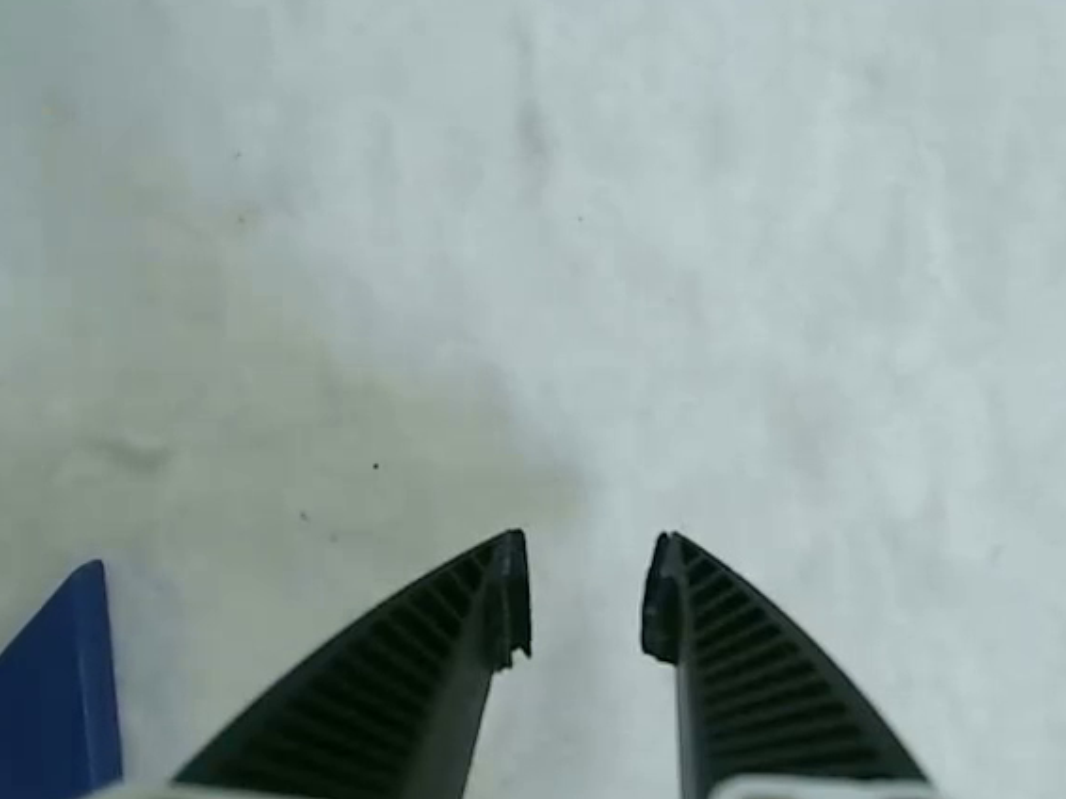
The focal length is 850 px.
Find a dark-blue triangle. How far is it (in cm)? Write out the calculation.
Location: (36, 720)
Edge pixels: (1, 655), (122, 763)
Size in the image = sqrt((122 - 1)^2 + (763 - 655)^2) = 162 px
Actual size ≈ 2.7 cm
Distance = focal length * actual size / size in the image = 850 * 2.7 / 162 = 14.2 cm
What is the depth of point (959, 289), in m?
0.137
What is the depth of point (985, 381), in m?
0.139
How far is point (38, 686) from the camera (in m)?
0.144
